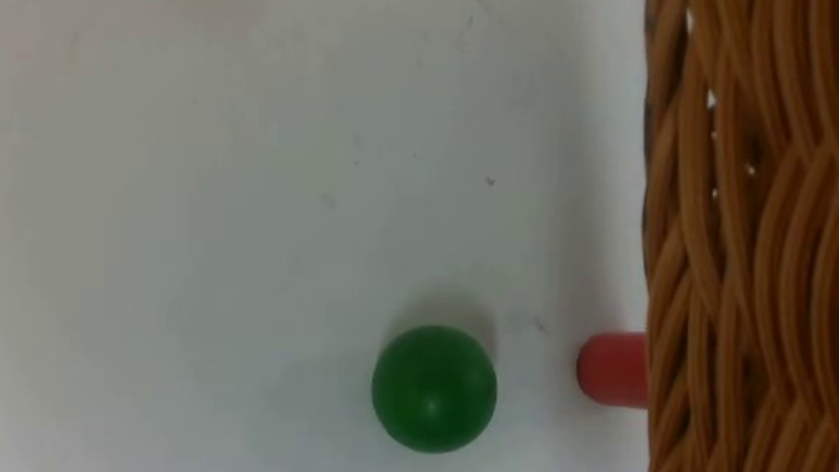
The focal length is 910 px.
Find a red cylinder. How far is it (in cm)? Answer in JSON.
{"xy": [612, 371], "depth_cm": 33.4}
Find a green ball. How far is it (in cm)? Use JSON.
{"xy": [435, 386], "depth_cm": 29.8}
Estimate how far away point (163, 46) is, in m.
0.315
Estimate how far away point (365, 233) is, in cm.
33.5
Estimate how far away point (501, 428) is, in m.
0.348
